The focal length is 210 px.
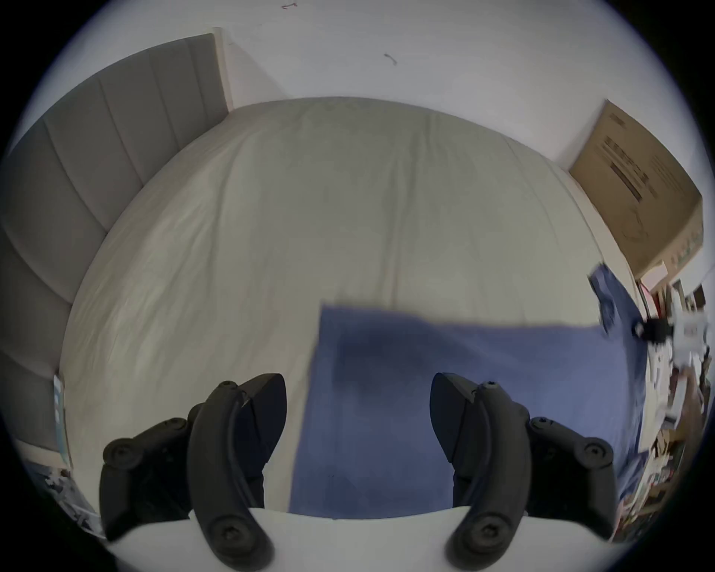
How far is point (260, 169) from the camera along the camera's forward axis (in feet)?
0.887

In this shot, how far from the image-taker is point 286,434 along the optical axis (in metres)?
0.123

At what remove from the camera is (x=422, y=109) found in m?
0.520

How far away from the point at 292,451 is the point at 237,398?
87 millimetres

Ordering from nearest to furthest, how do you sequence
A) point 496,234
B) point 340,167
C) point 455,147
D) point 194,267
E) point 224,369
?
point 224,369, point 194,267, point 496,234, point 340,167, point 455,147

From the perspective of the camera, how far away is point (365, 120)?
0.396m

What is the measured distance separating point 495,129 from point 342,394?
96.4 cm

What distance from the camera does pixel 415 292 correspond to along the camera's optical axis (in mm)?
185

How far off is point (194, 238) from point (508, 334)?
36.1 centimetres

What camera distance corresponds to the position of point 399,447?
0.402 feet

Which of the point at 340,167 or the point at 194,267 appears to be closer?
the point at 194,267

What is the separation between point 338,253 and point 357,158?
7.63 inches

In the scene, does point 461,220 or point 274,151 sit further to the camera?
point 274,151

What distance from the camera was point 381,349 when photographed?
0.158 meters

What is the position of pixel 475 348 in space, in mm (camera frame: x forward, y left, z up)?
(162, -102, -54)

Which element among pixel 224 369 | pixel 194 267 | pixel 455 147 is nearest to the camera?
pixel 224 369

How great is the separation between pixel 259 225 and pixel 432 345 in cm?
21.3

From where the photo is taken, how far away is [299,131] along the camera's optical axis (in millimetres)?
347

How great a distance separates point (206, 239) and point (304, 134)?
29.1 cm

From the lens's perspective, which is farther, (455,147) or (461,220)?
(455,147)

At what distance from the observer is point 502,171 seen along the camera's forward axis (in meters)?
0.339

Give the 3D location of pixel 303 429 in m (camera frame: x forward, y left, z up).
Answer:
(0.126, 0.039, -0.101)

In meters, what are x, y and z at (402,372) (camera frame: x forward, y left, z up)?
(0.151, -0.034, -0.065)
